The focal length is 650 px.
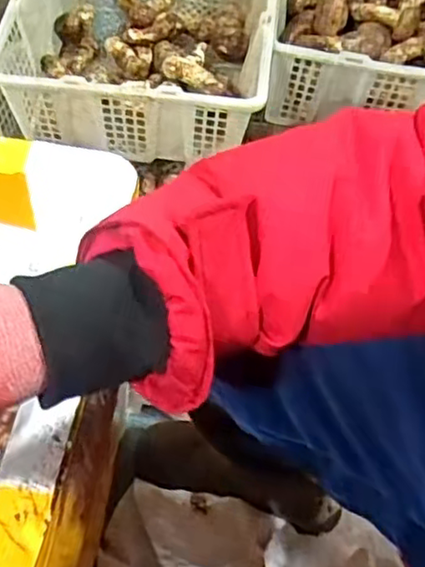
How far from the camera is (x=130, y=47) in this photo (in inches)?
37.12

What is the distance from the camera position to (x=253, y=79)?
34.79 inches

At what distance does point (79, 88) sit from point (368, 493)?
1.755 feet

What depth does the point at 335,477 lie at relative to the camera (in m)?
0.46

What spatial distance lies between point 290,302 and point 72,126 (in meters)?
0.59

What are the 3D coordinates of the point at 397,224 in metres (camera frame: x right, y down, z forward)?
(0.093, -0.031, 0.337)

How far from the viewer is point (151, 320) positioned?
0.30 meters

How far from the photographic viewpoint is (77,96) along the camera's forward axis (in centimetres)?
76.9

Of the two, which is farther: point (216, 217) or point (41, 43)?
point (41, 43)

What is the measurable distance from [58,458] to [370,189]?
22.6 cm

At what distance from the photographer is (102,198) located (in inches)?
19.68

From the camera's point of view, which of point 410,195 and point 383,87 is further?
point 383,87

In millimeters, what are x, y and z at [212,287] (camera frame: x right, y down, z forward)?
(0, 2, 314)

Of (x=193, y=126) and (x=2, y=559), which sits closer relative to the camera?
(x=2, y=559)

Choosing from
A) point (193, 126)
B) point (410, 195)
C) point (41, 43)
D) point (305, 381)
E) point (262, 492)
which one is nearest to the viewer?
point (410, 195)

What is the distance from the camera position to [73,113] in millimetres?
808

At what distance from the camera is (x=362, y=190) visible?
0.34m

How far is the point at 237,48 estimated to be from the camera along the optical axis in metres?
0.94

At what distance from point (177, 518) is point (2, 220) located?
1.416ft

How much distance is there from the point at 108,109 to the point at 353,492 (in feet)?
1.73

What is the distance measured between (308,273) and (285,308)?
0.84 inches

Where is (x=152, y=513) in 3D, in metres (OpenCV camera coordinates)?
(-0.071, 0.263, 0.777)

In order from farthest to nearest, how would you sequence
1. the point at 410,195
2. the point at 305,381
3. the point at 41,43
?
the point at 41,43 → the point at 305,381 → the point at 410,195
